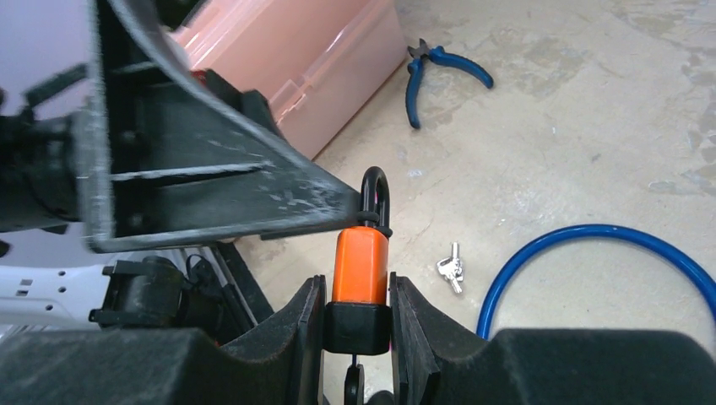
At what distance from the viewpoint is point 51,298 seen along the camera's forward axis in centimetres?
35.2

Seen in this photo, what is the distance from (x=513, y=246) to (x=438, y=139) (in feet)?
0.551

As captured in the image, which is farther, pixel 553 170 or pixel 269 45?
pixel 269 45

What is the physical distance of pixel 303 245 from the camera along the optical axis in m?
0.489

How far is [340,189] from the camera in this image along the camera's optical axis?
12.9 cm

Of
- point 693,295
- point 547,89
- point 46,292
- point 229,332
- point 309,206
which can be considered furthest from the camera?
point 229,332

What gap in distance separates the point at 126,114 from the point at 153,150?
1.5 cm

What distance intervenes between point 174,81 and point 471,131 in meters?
0.372

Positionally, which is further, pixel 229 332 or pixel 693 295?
pixel 229 332

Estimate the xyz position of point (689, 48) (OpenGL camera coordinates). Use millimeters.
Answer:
(331, 161, -369)

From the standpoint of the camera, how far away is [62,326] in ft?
1.157

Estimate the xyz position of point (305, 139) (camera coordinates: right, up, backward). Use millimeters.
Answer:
(-82, 92, -506)

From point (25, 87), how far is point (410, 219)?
0.521 meters

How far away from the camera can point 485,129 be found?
1.435ft

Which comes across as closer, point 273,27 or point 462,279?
point 462,279

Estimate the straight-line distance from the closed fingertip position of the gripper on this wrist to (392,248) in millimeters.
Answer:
281

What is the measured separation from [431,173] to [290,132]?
0.188m

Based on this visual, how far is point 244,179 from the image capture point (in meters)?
0.132

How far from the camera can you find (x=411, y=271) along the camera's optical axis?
1.317 ft

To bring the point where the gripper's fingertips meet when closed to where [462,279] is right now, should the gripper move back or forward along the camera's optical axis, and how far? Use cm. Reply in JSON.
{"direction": "forward", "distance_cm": 22.5}

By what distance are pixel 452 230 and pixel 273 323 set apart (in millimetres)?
330

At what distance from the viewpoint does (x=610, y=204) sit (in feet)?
1.113

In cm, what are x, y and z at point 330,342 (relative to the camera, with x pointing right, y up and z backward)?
(-1.1, -4.4, -11.8)

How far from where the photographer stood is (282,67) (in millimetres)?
429

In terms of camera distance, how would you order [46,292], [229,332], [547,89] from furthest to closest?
1. [229,332]
2. [547,89]
3. [46,292]

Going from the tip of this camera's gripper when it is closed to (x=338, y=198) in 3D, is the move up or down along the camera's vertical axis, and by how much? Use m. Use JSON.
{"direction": "up", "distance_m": 0.039}

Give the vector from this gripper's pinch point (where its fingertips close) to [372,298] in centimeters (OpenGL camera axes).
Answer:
(0.5, 0.5, 2.4)
